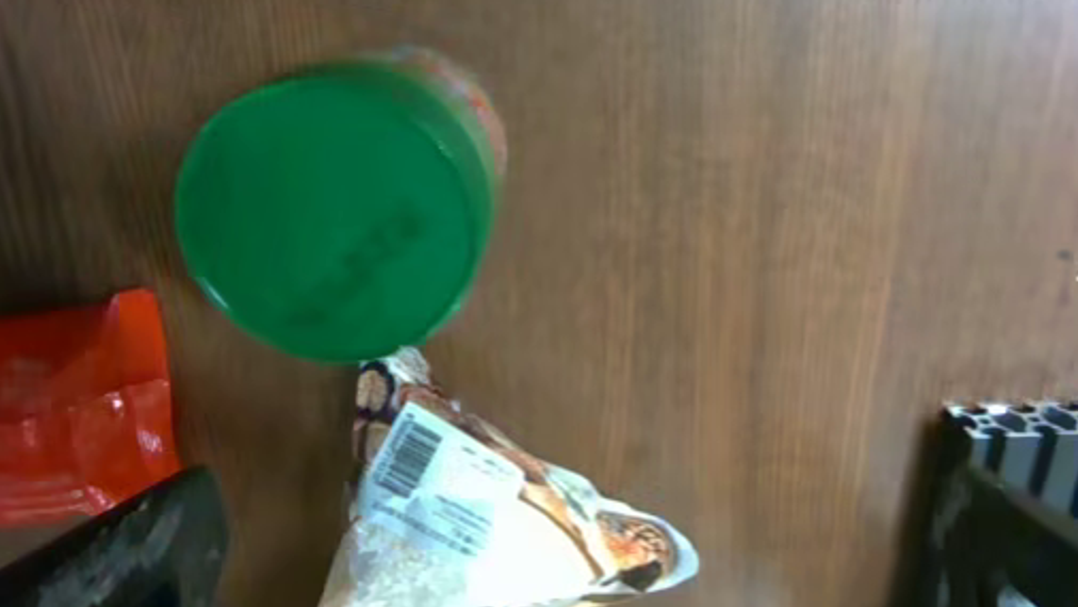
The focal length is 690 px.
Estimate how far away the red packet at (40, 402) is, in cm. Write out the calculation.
Physical size ≈ 7.1 cm
Opposite edges: (25, 316), (61, 519)
Apparent size = √((61 - 25)² + (519 - 316)²) = 206 px
Distance from the camera = focal length × physical size / apparent size = 690 × 7.1 / 206 = 23.8 cm
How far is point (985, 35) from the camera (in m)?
0.223
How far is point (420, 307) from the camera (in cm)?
15.9
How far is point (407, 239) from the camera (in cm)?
15.3
